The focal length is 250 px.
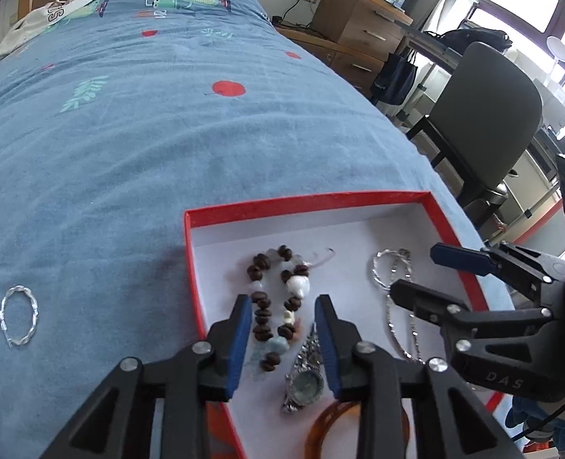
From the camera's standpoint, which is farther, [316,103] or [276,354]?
[316,103]

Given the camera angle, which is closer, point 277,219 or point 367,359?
point 367,359

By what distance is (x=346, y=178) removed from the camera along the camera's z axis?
228 millimetres

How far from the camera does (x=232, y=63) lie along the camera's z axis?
338 millimetres

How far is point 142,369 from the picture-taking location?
0.209 feet

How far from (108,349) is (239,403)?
7.8cm

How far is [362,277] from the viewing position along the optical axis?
0.17m

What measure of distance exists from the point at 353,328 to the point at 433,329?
13.0 cm

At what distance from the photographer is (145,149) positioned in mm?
180

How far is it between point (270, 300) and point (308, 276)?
0.102ft

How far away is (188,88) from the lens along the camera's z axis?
0.26m

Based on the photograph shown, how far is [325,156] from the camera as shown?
0.776 feet

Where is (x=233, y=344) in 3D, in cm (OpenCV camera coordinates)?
(-1.7, 4.1, 8.0)

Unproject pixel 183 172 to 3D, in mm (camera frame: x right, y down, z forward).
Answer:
(-77, -45, 179)

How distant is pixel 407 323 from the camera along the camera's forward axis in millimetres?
162

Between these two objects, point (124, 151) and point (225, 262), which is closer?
point (225, 262)

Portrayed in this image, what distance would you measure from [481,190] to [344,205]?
843mm

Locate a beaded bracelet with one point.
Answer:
(275, 308)
